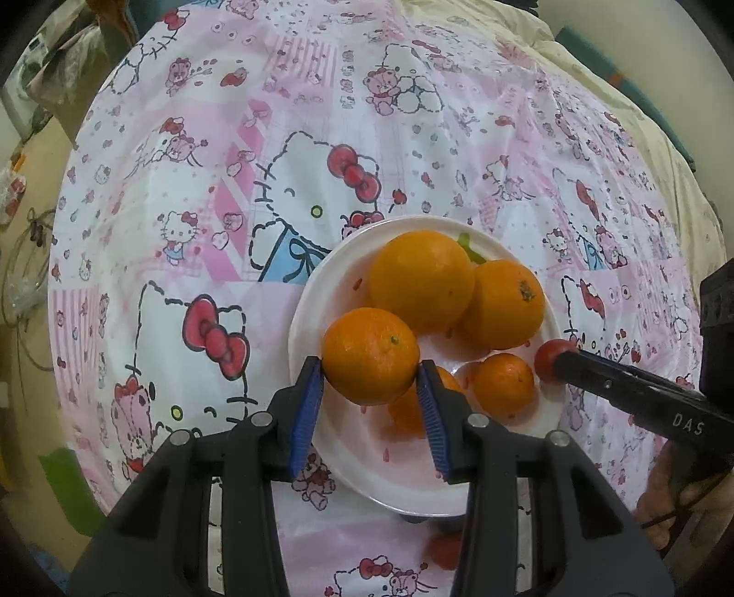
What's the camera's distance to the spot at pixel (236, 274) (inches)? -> 6.0 inches
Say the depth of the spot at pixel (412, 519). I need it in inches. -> 5.4 inches
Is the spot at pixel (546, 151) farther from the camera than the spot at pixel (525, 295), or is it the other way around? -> The spot at pixel (546, 151)
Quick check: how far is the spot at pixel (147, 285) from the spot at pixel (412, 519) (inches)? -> 8.3 inches
